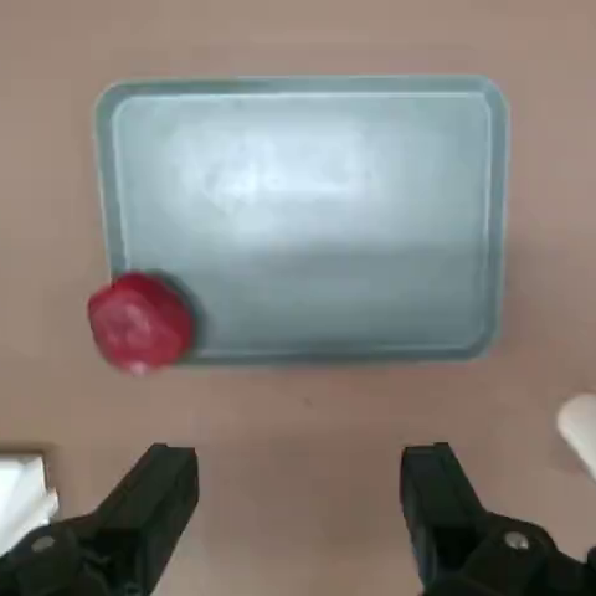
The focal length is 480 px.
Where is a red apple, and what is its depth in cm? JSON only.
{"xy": [139, 320], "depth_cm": 37.6}
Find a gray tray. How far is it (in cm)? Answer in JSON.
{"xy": [304, 210], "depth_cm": 42.8}
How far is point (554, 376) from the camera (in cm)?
47.0
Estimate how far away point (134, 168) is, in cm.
41.6
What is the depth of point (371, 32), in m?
0.40
